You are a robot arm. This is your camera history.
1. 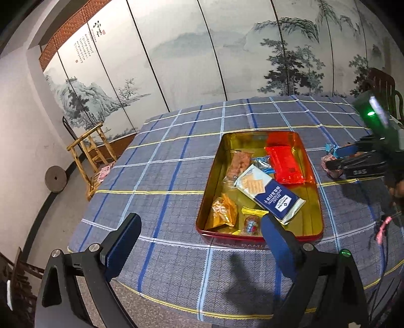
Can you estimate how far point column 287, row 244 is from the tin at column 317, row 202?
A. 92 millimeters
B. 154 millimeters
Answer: B.
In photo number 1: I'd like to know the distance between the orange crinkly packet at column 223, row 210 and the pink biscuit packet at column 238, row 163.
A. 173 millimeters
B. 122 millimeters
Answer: B.
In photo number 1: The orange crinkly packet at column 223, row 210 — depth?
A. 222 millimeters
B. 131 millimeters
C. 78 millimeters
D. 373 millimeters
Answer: A.
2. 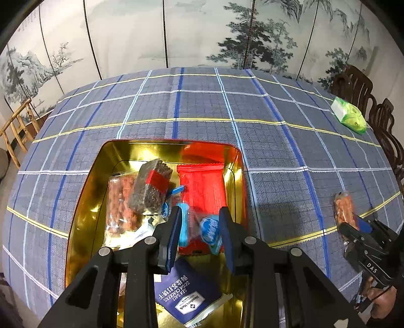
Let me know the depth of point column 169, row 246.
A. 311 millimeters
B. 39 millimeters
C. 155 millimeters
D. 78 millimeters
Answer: D.
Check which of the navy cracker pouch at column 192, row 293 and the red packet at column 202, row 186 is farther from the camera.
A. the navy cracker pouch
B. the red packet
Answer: B.
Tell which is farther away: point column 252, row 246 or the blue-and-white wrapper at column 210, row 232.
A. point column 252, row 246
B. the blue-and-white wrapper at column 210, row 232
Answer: B.
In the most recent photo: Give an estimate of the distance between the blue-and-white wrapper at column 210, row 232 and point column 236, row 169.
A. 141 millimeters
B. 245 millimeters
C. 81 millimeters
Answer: C.
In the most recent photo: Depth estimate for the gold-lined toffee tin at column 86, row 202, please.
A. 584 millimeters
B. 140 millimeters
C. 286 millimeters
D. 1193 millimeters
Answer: B.
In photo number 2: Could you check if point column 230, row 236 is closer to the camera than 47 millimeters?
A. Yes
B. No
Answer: B.
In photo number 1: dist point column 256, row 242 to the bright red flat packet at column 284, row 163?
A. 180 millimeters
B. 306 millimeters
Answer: A.
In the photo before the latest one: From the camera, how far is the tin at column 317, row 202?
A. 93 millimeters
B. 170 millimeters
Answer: B.
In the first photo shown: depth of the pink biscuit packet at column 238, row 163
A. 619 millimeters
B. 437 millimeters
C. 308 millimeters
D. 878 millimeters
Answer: C.
